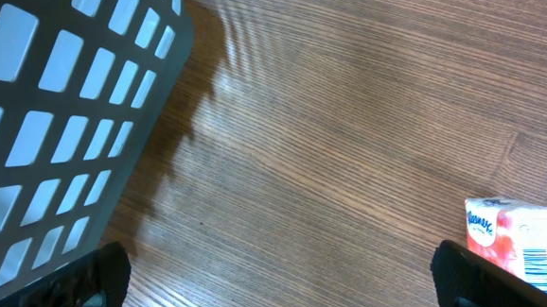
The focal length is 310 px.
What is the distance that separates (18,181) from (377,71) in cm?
22.3

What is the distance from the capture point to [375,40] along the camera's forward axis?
226mm

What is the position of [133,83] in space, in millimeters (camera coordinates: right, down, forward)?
(-85, -43, 189)

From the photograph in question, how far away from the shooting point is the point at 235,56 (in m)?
0.25

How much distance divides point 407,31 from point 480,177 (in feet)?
0.38

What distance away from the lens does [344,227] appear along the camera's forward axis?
8.98 inches

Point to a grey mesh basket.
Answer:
[64, 102]

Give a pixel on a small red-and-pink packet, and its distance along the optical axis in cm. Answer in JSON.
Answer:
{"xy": [514, 239], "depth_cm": 16.0}

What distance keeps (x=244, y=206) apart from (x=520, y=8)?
0.804 ft

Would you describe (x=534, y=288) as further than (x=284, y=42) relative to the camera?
No

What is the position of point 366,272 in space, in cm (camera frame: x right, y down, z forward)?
(6.9, 8.8, 22.4)

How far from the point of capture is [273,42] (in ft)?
0.79

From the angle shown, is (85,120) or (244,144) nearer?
(85,120)

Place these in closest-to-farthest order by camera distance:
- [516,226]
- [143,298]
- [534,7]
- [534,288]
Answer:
[534,288]
[516,226]
[534,7]
[143,298]

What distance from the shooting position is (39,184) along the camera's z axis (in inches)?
6.09

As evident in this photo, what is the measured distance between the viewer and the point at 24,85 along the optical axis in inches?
4.84

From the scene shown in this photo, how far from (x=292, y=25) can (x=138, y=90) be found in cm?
12.5

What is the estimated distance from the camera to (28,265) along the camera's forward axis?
17.6cm

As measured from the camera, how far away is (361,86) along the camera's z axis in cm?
22.7
